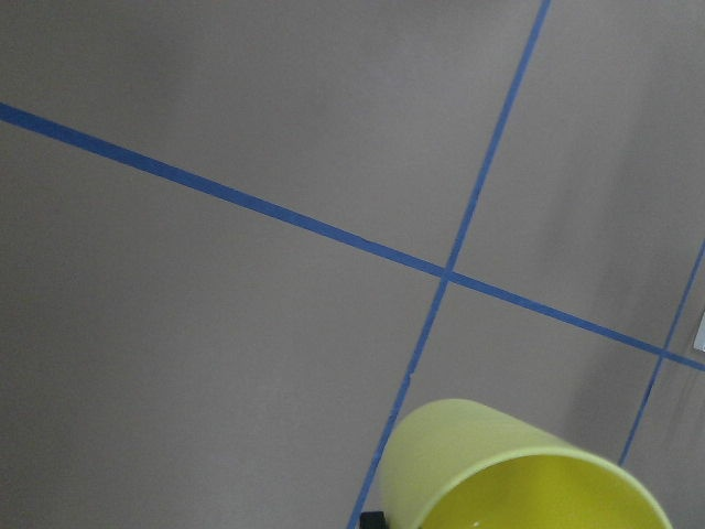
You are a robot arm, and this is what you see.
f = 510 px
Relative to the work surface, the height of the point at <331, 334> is 0 centimeters.
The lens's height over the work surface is 38 centimeters.
